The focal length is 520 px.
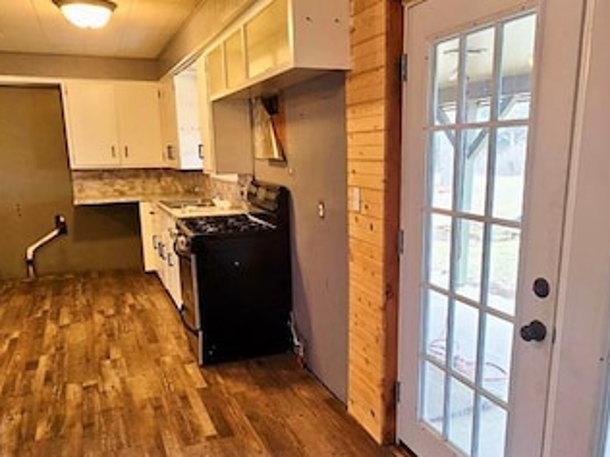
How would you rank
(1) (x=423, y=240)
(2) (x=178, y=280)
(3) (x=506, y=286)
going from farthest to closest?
(2) (x=178, y=280)
(1) (x=423, y=240)
(3) (x=506, y=286)

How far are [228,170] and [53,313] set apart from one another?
2197mm

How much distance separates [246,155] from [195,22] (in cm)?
110

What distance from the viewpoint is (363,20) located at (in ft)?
7.94

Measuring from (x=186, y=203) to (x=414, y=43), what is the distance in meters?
3.67

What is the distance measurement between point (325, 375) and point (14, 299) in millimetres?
3704

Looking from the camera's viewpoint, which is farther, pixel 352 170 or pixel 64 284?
pixel 64 284

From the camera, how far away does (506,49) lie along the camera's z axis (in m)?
1.68

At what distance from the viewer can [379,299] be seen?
244cm

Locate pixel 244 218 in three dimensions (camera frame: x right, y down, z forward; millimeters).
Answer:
(-435, -60, 3842)

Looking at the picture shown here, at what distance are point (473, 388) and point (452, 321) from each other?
269 millimetres

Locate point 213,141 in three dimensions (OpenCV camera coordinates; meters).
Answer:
(-0.68, -0.64, 4.05)

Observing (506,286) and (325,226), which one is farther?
(325,226)

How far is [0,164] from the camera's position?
5953 mm

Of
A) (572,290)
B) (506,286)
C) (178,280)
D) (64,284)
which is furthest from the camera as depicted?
(64,284)

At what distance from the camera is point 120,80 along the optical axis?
20.1 ft

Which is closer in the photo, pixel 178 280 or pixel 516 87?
pixel 516 87

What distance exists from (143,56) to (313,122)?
3.84 meters

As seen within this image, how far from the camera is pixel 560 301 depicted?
1.49 m

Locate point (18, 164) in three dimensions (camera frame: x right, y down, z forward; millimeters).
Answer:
(-3150, -681, 6000)

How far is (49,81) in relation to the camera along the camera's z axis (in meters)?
5.87

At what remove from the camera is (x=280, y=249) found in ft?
11.7

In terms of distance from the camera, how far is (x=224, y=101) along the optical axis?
402 centimetres
